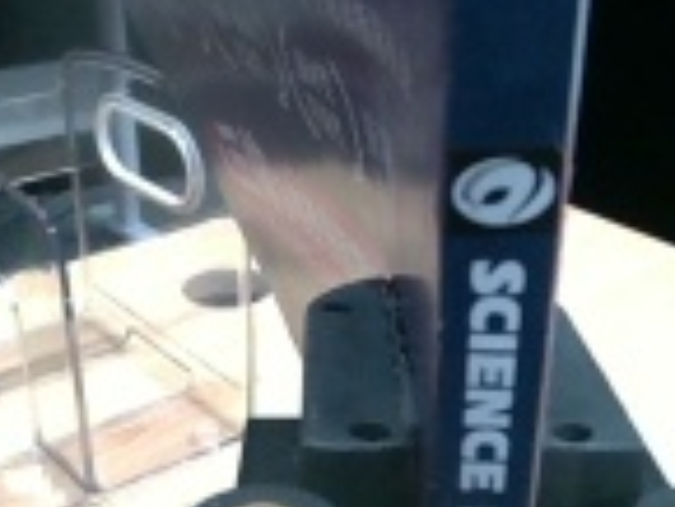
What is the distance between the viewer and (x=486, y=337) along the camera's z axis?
6.5 centimetres

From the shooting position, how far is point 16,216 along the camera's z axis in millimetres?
372

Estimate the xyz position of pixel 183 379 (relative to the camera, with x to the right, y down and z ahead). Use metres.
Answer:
(-0.074, 0.061, 0.484)

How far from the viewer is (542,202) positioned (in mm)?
61

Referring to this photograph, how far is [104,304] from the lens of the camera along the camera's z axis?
1.772 feet

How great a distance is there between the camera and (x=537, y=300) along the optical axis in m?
0.064

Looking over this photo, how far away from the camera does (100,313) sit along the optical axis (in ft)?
1.745

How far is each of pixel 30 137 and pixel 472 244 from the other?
0.444 meters

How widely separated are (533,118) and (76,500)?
37.5cm

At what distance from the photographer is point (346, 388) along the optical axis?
0.293ft

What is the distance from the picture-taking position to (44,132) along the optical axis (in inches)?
18.91

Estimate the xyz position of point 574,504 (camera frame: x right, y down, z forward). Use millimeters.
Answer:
(19, 20, 80)

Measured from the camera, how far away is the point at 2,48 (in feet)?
6.589

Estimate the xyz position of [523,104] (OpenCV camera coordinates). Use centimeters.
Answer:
(1.1, -0.9, 5.9)
